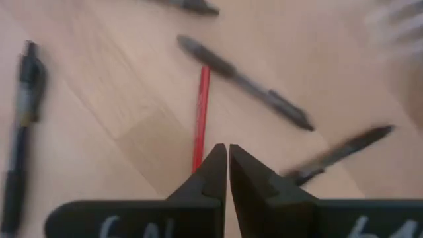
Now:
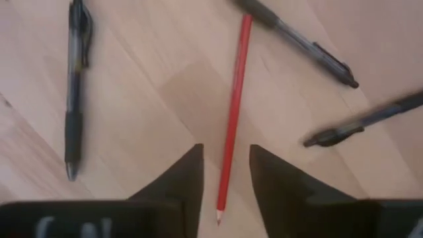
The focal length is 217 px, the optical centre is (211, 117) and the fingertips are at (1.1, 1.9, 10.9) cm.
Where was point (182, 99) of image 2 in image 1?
[141, 149]
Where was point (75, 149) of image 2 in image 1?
[14, 214]
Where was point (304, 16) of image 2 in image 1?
[259, 67]
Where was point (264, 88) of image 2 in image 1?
[226, 135]
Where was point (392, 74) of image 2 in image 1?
[343, 116]
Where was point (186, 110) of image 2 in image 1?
[145, 160]
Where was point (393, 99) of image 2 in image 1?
[346, 139]
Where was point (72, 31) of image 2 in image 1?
[21, 84]
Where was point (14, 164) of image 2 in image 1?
out of view
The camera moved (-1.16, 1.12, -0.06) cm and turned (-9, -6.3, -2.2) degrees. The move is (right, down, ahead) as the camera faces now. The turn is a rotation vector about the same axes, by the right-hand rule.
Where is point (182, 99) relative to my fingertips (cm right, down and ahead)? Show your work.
Match in image 1: (141, 149)
Lens distortion: small
With the camera's turn undone = (141, 149) rotated by (9, 6.3, 2.2) degrees = (167, 112)
Shift in x = 167 - 182 = -15 px
Pixels from centre = 167 - 211 = -44 px
Depth = (focal length · move right - pixels from centre · move ahead) / shift = (217 · (-1.16) - (-44) · (-0.06)) / (-15) = (-251.72 - 2.64) / (-15) = -254.36 / (-15) = 17.0 cm
Right of the camera = (x - centre x) · depth / focal length = (182 - 211) · 17.0 / 217 = -2.3 cm
Down from the camera = (y - centre y) · depth / focal length = (99 - 117) · 17.0 / 217 = -1.4 cm
Offset = (right, down, depth) - fingertips = (-2.3, -1.4, 17.0) - (1.1, 1.9, 10.9) = (-3.4, -3.3, 6.1) cm
Between the fingers? no
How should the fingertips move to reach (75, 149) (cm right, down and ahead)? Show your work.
Match in image 1: (14, 214)
Lens distortion: small
With the camera's turn undone = (14, 214) rotated by (9, 6.3, 2.2) degrees = (59, 163)
Shift in x = 59 - 75 = -16 px
Pixels from centre = 59 - 211 = -152 px
Depth = (focal length · move right - pixels from centre · move ahead) / shift = (217 · (-1.16) - (-152) · (-0.06)) / (-16) = (-251.72 - 9.12) / (-16) = -260.84 / (-16) = 16.3 cm
Right of the camera = (x - centre x) · depth / focal length = (75 - 211) · 16.3 / 217 = -10.2 cm
Down from the camera = (y - centre y) · depth / focal length = (149 - 117) · 16.3 / 217 = 2.4 cm
Offset = (right, down, depth) - fingertips = (-10.2, 2.4, 16.3) - (1.1, 1.9, 10.9) = (-11.3, 0.5, 5.4) cm
Between the fingers? no
